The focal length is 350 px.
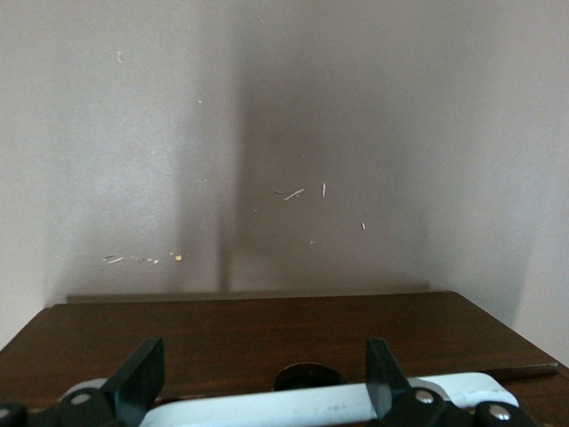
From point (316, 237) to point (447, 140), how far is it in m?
0.135

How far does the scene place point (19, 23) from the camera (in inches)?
8.16

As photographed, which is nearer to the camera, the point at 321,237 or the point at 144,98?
the point at 144,98

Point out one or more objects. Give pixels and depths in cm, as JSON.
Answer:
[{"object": "white bar handle", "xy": [267, 407], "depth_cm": 13.3}]

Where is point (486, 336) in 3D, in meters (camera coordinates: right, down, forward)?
(0.138, 0.083, 0.236)

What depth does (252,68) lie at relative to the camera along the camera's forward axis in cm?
24.0

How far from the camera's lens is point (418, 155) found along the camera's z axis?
0.281 m

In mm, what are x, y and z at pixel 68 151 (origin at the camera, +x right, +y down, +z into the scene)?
(-146, -44, 229)

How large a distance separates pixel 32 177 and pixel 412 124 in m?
0.279

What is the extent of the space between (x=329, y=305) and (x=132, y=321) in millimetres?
142

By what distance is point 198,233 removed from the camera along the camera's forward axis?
0.853 feet

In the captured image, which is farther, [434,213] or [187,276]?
[434,213]

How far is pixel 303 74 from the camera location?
248 millimetres

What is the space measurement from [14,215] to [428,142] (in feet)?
1.019

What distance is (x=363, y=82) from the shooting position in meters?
0.258

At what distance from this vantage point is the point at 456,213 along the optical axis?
302 millimetres

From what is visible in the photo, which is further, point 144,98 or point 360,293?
point 360,293

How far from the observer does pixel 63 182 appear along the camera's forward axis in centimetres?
23.3
